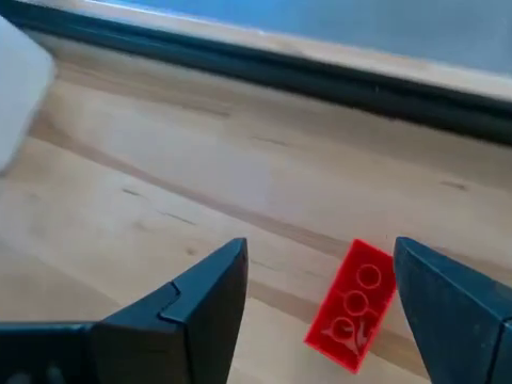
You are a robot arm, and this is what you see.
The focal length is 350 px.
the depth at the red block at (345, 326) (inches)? 7.4 inches
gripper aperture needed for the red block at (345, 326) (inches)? 1.2 inches
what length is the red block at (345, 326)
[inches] 2.5 inches
